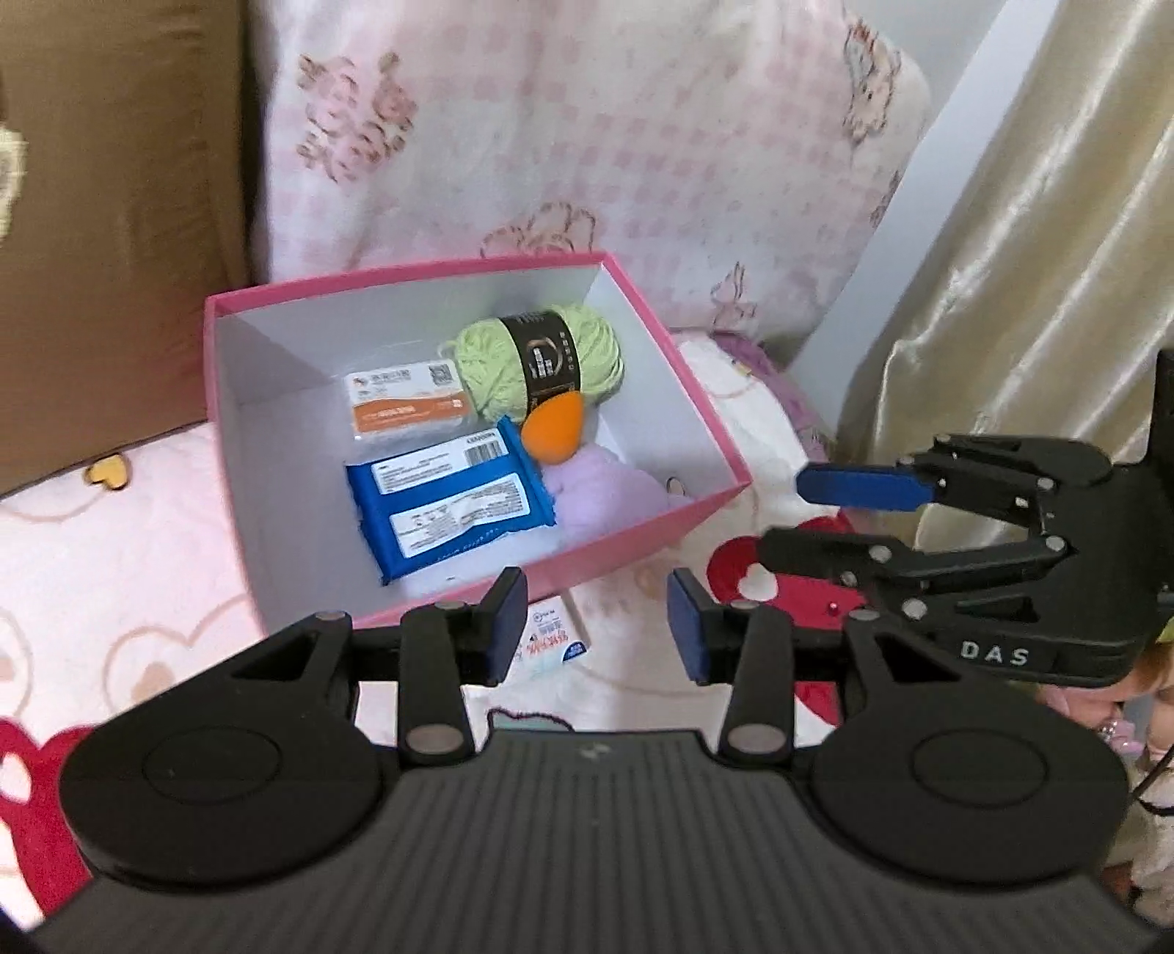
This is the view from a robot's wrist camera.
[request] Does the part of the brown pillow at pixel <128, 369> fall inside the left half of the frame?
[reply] yes
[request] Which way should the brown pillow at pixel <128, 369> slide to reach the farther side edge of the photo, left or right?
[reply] right
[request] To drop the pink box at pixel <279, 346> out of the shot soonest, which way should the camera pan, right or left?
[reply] right
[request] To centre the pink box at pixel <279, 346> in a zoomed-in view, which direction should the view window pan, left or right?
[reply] left
